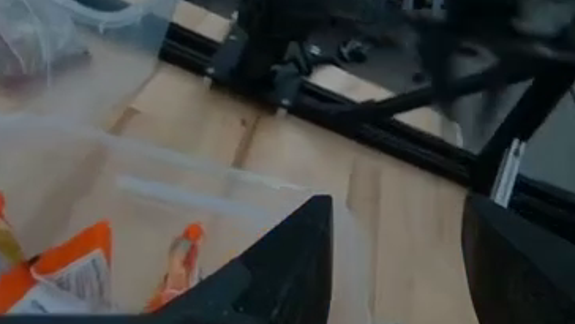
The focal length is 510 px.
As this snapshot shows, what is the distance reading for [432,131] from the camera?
823 millimetres

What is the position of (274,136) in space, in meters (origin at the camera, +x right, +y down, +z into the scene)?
(-0.015, -0.034, 0.684)

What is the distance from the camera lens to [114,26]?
47.8 centimetres

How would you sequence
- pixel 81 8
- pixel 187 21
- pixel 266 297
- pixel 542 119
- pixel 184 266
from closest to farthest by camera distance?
pixel 266 297, pixel 184 266, pixel 81 8, pixel 542 119, pixel 187 21

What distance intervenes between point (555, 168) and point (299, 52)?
2610 mm

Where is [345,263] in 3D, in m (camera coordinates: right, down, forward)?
(0.042, 0.072, 0.368)

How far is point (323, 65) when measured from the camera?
2.830 ft

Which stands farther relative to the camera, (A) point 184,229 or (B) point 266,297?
(A) point 184,229

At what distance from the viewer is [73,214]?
1.413 feet

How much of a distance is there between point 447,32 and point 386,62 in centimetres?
273.0

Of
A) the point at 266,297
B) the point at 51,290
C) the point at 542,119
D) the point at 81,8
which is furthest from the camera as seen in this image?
the point at 542,119

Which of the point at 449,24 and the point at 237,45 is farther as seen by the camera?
the point at 237,45

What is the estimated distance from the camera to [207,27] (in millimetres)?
824

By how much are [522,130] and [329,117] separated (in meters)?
0.279

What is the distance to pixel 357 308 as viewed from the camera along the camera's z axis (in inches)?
13.08

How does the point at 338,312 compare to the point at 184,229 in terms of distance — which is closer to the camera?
the point at 338,312

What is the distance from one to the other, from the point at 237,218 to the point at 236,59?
385 mm

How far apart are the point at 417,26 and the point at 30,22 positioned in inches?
14.27

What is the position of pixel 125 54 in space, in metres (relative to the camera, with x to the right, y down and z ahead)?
(-0.171, -0.116, 0.570)

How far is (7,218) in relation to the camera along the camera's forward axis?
1.124 feet

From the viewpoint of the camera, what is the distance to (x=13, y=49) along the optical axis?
0.544 meters

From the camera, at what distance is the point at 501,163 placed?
0.716 metres

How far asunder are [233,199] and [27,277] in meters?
0.136
